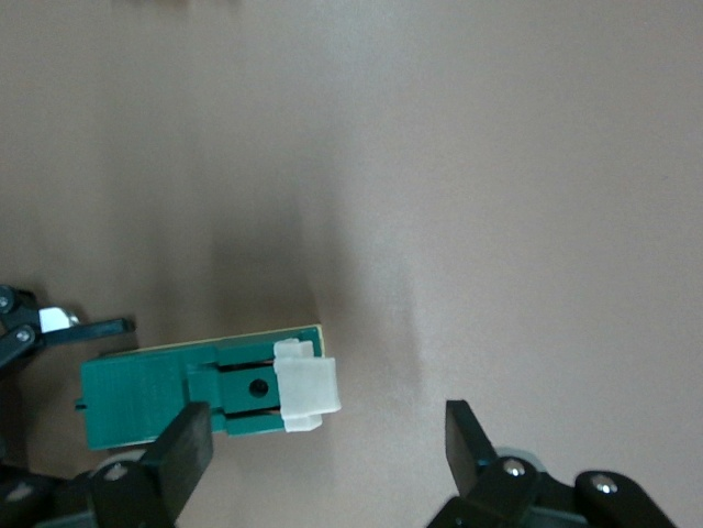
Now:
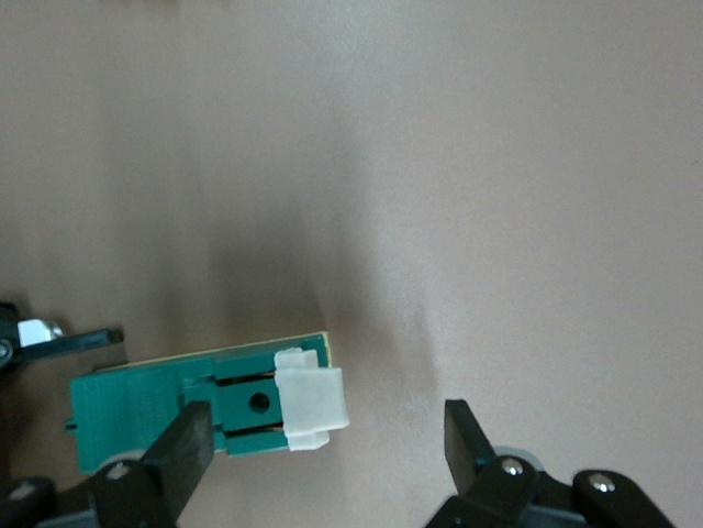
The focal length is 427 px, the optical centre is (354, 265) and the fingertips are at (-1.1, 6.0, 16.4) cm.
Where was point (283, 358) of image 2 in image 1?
[282, 347]
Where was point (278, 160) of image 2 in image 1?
[279, 162]
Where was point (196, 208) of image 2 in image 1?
[198, 205]
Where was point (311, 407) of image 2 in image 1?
[306, 393]
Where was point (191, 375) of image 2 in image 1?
[195, 361]
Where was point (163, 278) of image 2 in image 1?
[169, 270]
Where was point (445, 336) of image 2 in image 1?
[430, 331]
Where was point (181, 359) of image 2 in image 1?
[186, 346]
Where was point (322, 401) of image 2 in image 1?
[317, 388]
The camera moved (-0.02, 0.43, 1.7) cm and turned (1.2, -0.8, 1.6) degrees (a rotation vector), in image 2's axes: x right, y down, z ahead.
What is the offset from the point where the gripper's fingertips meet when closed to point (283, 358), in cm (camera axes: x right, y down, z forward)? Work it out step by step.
Match in image 1: (282, 347)
Lens distortion: small
With the camera's turn undone = (282, 347) rotated by (-1.2, 0.8, -1.6) degrees = (290, 358)
Parallax in x = 290 − 283 = 7 px, too small to triangulate
Estimated depth ≈ 17.2 cm
Right of the camera = (x − centre x) × depth / focal length = (283 − 354) × 17.2 / 427 = -2.9 cm
Down from the camera = (y − centre y) × depth / focal length = (358 − 265) × 17.2 / 427 = 3.7 cm
Offset = (right, down, depth) − fingertips = (-2.9, 3.7, 17.2) − (-1.1, 6.0, 16.4) = (-1.8, -2.3, 0.8) cm
Between the fingers? no
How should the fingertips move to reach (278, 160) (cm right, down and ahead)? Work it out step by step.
Match in image 1: (279, 162)
Lens distortion: small
With the camera's turn undone = (279, 162) rotated by (-1.2, 0.8, -1.6) degrees = (283, 174)
Parallax in y = 174 − 160 = 14 px
Pixels from centre = 174 − 265 = -91 px
Depth = (focal length × move down − pixels from centre × move ahead) / parallax = (427 × 0.43 − (-91) × 1.7) / 14 = (183.61 − (-154.7)) / 14 = 338.31 / 14 = 24.2 cm
Right of the camera = (x − centre x) × depth / focal length = (278 − 354) × 24.2 / 427 = -4.3 cm
Down from the camera = (y − centre y) × depth / focal length = (160 − 265) × 24.2 / 427 = -6.0 cm
Offset = (right, down, depth) − fingertips = (-4.3, -6.0, 24.2) − (-1.1, 6.0, 16.4) = (-3.2, -12.0, 7.8) cm
Between the fingers? no
